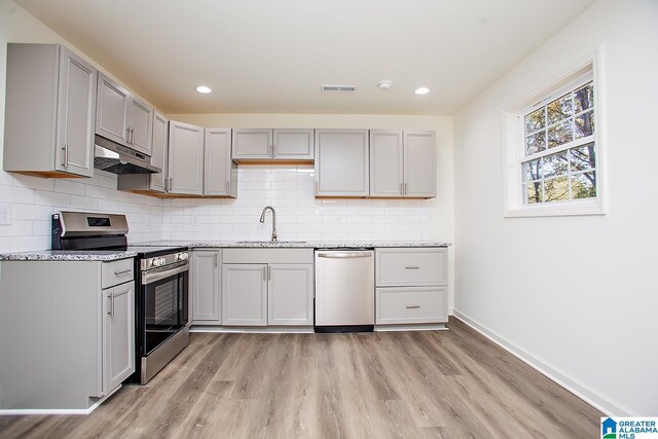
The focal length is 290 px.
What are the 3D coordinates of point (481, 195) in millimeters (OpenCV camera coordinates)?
(1642, -254, 3150)

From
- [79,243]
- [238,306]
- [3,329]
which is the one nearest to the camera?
[3,329]

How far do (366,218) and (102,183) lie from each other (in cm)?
277

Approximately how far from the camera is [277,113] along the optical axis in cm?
374

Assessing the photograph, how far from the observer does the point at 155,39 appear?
7.41 ft

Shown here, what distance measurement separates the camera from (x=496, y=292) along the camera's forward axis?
2863 mm

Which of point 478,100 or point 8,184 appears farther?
point 478,100

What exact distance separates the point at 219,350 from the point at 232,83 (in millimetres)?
2569

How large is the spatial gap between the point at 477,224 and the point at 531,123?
111 cm

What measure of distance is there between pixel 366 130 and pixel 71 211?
286 cm

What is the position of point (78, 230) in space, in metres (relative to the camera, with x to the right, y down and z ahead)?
(-1.89, 0.09, 2.21)

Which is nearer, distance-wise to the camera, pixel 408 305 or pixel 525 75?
pixel 525 75

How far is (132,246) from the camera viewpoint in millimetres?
2723

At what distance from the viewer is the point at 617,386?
5.63 ft

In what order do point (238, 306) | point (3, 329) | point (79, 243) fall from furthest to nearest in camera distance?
point (238, 306) > point (79, 243) > point (3, 329)

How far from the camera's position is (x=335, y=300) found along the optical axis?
309cm

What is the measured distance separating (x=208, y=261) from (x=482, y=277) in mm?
2895

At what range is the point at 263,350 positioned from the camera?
2.67 m

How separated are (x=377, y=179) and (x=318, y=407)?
2389 mm

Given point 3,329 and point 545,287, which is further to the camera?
point 545,287

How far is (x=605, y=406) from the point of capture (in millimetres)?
1770

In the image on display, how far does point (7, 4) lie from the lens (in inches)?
73.5

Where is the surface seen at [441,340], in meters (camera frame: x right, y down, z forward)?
(1.11, 1.20, 2.90)
